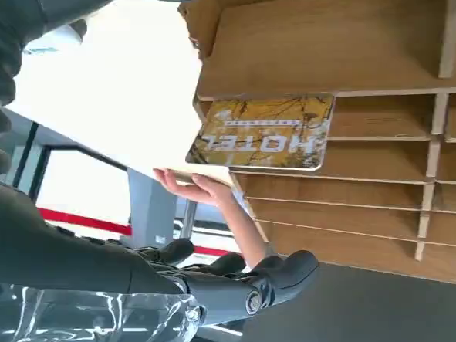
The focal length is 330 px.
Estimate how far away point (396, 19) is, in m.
0.126
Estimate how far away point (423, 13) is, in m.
0.122
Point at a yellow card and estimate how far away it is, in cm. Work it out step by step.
Pixel: (260, 133)
Edges: (199, 132), (327, 132)
Apparent size = 327 - 199 = 128 px
Real size ≈ 5.3 cm
Depth = focal length * real size / apparent size = 330 * 5.3 / 128 = 13.7 cm
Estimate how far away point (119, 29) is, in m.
0.243
